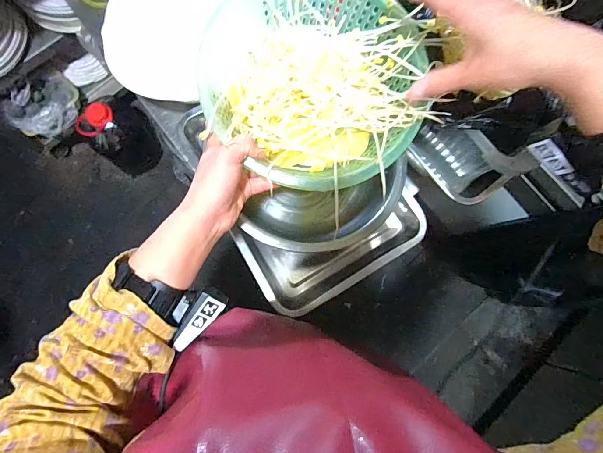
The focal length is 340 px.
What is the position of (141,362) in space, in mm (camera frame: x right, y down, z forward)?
(-144, 121, 310)

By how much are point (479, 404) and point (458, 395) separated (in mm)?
74

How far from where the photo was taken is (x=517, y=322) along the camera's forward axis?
1.372 meters

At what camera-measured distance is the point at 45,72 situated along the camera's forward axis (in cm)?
114.5

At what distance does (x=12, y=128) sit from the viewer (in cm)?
120.8

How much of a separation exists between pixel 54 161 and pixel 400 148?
1517 mm

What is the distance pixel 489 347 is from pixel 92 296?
4.920ft

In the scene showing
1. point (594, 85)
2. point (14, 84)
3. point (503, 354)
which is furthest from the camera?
point (503, 354)

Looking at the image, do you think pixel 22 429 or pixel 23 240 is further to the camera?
pixel 23 240

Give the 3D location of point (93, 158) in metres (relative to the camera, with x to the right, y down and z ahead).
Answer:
(-0.935, -0.305, 1.482)

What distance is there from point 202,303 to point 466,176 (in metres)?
0.413

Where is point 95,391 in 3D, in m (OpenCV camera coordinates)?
(-0.172, 0.136, 0.288)

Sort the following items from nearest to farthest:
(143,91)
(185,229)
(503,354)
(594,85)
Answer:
(594,85), (185,229), (143,91), (503,354)

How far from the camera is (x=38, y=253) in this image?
140.2cm

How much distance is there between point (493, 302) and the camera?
1.395 metres

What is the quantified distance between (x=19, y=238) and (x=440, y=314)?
178.0 cm

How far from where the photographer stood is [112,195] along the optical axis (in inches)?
58.83

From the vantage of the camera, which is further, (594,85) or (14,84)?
(14,84)

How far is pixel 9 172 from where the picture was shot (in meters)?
1.316

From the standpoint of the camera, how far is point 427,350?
149.6cm

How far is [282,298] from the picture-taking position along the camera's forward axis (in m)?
0.571

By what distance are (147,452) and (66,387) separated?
0.118m
